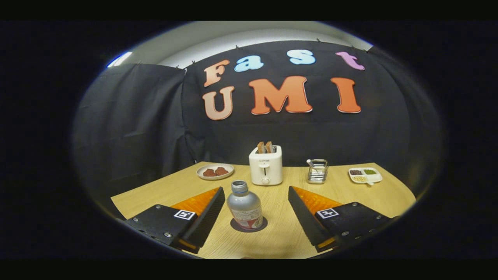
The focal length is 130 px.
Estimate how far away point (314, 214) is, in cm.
7.6
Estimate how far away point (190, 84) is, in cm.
93.7
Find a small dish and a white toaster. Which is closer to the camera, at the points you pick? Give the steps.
Small dish: pixel (211, 166), depth ≈ 81.5 cm
White toaster: pixel (265, 162), depth ≈ 50.7 cm
Comparison: 50.7 < 81.5
Answer: white toaster
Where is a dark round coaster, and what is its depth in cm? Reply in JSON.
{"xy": [235, 226], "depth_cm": 29.0}
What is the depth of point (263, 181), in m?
0.517
